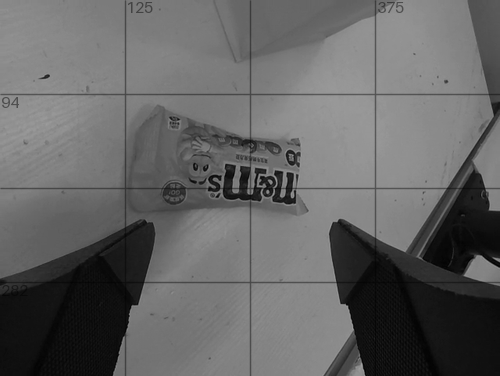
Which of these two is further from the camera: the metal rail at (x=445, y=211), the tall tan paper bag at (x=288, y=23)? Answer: the metal rail
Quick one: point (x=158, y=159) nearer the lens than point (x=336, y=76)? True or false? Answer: true
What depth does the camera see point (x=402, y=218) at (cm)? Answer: 36.8cm
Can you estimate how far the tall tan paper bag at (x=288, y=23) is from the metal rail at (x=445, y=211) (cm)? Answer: 37.0cm
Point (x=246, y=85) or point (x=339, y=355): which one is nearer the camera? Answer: point (x=246, y=85)
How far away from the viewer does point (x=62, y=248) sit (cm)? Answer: 16.9cm
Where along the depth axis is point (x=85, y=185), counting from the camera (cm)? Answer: 17.5cm
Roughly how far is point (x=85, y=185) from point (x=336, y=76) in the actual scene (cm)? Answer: 24.1cm
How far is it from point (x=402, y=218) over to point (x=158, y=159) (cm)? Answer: 30.4cm
